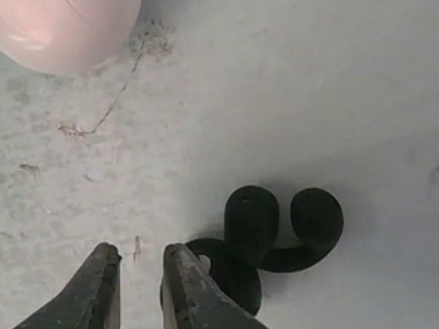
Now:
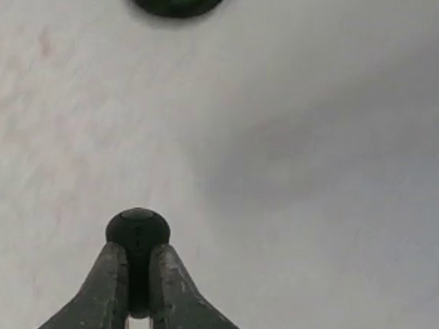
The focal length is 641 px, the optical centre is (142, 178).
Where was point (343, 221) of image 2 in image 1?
out of view
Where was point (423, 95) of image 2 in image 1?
out of view
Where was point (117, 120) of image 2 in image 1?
out of view
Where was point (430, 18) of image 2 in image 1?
out of view
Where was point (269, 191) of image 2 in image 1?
out of view
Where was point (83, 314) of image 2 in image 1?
on the gripper
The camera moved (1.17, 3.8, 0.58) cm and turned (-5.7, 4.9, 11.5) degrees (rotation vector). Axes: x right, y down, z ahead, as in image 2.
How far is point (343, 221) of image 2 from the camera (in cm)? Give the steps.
Match in image 1: out of view, so can't triangulate
Depth ~ 17.3 cm
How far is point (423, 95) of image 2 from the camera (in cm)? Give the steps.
Match in image 1: out of view, so can't triangulate
Depth ~ 15.2 cm
